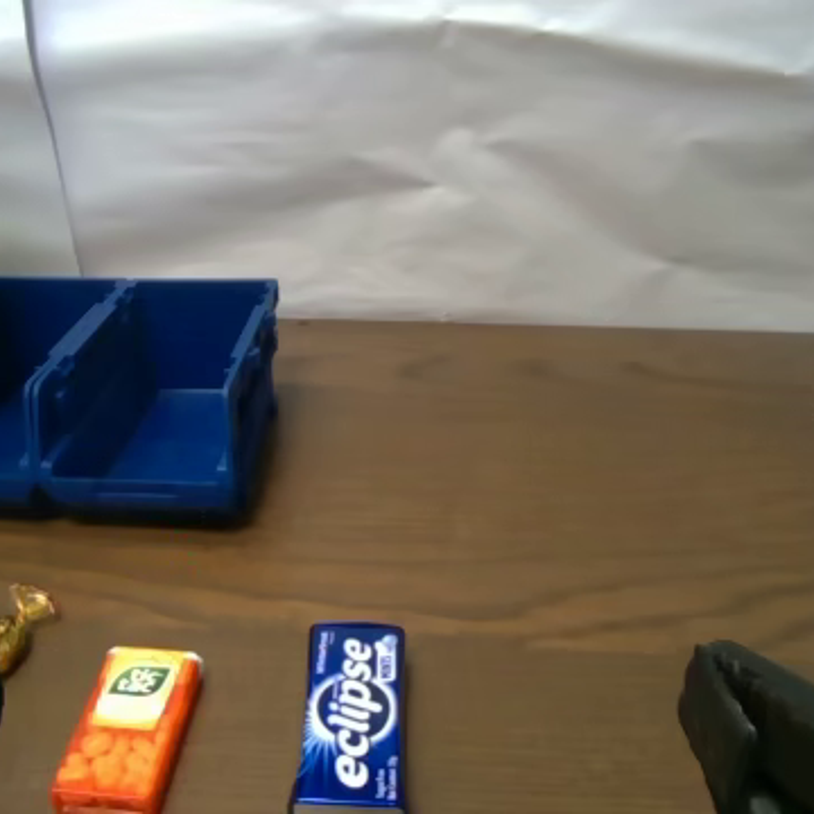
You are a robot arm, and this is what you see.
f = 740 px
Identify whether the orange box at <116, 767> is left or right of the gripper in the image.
Left.
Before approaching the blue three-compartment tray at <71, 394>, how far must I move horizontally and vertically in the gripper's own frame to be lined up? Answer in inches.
5.8 in to the left / 3.9 in down.
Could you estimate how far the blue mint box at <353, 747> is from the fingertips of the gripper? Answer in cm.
About 17.3 cm.
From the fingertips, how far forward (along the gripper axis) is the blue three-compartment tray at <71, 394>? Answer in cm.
About 26.8 cm.
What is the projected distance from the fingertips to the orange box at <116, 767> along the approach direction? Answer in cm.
About 9.1 cm.
